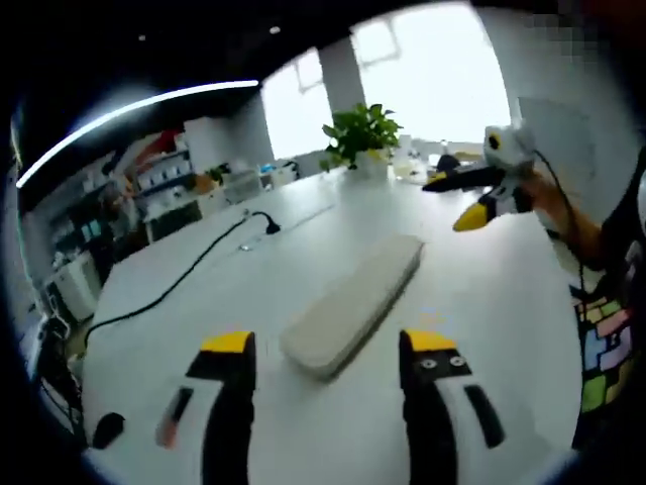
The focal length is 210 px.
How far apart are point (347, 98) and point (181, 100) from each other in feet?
11.370

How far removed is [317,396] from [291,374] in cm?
3.5

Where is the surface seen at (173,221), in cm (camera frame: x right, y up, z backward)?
(-227.2, 25.3, -245.7)

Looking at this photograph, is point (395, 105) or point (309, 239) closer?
point (309, 239)

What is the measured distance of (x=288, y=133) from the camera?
3.491 m

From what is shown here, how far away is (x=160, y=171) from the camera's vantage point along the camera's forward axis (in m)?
3.221

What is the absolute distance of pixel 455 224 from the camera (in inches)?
9.04

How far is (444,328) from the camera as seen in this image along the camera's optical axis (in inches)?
6.85

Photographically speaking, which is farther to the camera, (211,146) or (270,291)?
(211,146)

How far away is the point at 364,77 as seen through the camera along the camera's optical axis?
2.156 m

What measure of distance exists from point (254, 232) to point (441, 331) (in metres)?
0.487

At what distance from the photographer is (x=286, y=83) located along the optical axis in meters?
2.973

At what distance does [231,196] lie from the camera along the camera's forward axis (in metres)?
2.552

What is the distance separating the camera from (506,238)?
0.287 metres

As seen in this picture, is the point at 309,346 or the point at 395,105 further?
the point at 395,105

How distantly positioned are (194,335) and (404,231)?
15.35 inches

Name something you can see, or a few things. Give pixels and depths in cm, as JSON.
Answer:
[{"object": "cutlery case", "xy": [355, 302], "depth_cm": 20.3}, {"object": "potted plant", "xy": [359, 136], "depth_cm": 89.5}, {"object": "white table", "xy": [303, 232], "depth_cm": 47.5}]

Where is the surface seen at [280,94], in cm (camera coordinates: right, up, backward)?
(-91.2, 267.7, -317.7)
